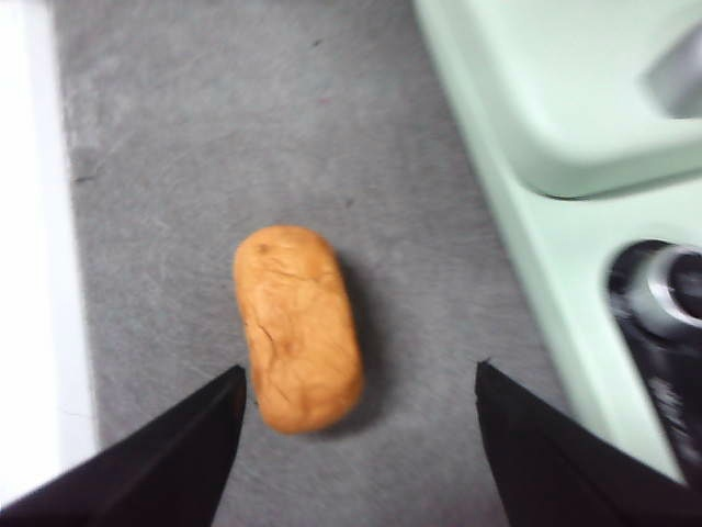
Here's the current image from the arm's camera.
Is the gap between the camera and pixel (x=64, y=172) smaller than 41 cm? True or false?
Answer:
True
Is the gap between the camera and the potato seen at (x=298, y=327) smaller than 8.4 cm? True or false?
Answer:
False
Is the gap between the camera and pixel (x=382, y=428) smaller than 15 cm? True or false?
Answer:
False
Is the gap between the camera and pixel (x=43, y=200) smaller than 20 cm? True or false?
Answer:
False
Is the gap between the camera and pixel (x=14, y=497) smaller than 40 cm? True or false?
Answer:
True
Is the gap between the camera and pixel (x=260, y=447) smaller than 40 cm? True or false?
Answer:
True
